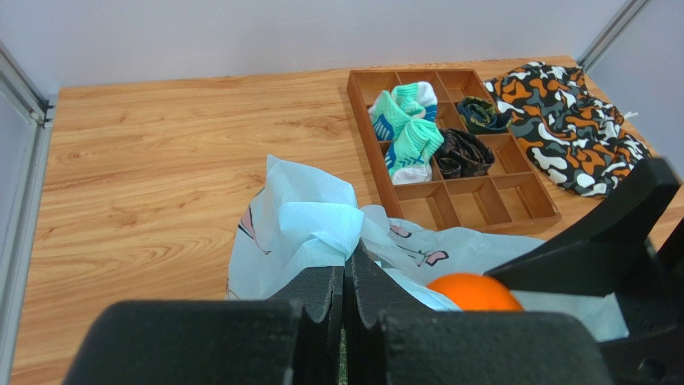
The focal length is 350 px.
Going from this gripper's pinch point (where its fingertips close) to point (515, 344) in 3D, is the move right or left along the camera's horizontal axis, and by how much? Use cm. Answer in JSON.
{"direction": "right", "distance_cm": 1.7}

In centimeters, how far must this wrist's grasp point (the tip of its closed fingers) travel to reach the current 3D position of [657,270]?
16.4

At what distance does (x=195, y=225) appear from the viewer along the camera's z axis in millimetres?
479

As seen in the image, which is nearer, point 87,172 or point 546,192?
point 87,172

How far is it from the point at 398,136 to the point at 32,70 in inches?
22.85

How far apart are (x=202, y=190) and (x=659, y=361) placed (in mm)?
508

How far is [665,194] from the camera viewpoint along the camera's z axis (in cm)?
15.9

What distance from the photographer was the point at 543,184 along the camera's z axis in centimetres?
56.0

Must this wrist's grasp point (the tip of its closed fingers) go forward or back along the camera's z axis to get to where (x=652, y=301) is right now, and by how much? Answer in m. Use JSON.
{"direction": "forward", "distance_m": 0.028}

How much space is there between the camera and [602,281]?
204 millimetres

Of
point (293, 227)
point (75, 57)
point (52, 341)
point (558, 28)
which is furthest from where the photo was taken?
point (558, 28)

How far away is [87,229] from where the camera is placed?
0.454 meters

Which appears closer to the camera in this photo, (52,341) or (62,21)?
(52,341)

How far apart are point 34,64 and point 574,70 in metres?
1.008

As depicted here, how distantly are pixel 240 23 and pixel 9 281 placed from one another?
477mm

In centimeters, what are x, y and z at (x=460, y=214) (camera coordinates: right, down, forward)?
(18.3, 2.9, 55.6)

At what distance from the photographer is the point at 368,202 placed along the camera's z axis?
54.4 centimetres

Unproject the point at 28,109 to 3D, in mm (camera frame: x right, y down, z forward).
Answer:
(-519, -141, 559)

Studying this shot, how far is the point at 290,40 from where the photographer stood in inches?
24.41

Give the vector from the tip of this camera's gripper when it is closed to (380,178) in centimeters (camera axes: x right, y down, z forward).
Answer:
(5.3, -4.5, 39.4)

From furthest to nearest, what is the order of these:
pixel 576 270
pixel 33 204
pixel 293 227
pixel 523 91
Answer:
pixel 523 91
pixel 33 204
pixel 576 270
pixel 293 227

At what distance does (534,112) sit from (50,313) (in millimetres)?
815

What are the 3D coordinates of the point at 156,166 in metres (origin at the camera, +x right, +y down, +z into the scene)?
(-0.287, -0.044, 0.519)

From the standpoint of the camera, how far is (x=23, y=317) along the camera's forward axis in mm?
390

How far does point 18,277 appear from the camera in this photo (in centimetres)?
41.9

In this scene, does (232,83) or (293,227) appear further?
(232,83)

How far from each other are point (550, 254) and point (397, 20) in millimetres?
576
